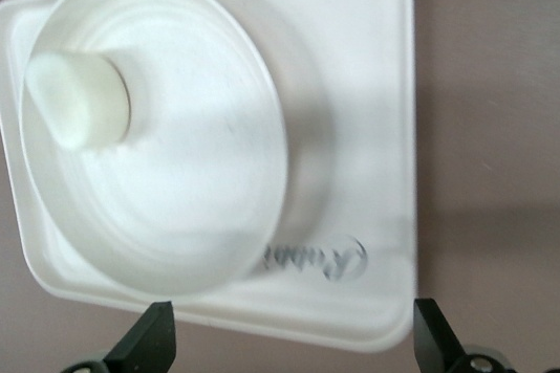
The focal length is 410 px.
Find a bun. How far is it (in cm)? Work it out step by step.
Pixel: (78, 101)
Opposite edges: (67, 51), (92, 147)
Size in the image = sqrt((92 - 67)^2 + (147 - 51)^2) = 99 px
True size ≈ 6.0 cm
Depth = focal length * true size / size in the image = 410 * 6.0 / 99 = 24.8 cm
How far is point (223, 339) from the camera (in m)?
0.284
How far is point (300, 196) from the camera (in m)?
0.237
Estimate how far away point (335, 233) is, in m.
0.234
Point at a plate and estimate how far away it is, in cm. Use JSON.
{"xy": [193, 179], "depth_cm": 26.1}
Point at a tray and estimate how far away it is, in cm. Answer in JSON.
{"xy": [350, 64], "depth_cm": 21.3}
